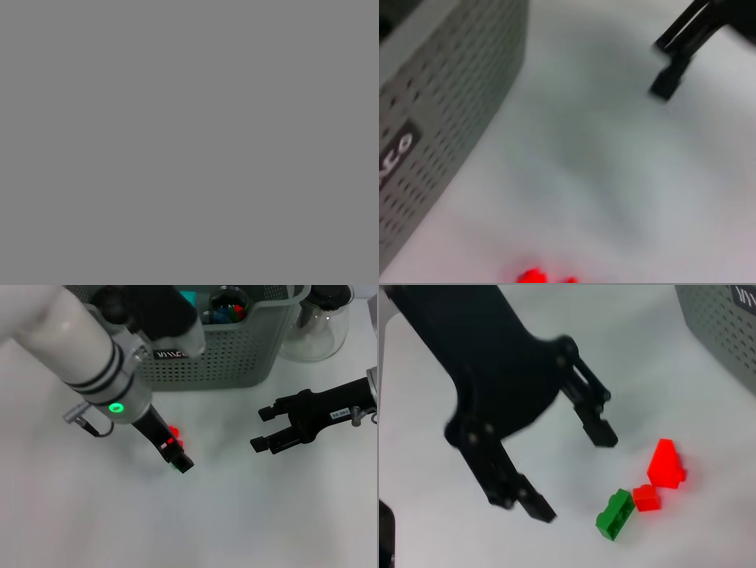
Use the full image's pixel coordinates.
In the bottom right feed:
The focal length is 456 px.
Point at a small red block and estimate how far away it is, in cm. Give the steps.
Position in the image: (647, 497)
Opposite edges: (633, 500), (659, 496)
Size in the image = √((659 − 633)² + (500 − 496)²) = 26 px
Actual size ≈ 1.7 cm
Distance from the camera = focal length × actual size / size in the image = 456 × 1.7 / 26 = 29.8 cm
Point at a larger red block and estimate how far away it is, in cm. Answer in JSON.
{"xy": [665, 464], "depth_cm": 31.2}
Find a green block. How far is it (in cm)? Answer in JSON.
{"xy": [615, 513], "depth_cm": 30.1}
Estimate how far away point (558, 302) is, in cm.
55.7
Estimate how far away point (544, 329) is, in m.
0.53
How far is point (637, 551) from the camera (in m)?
0.29
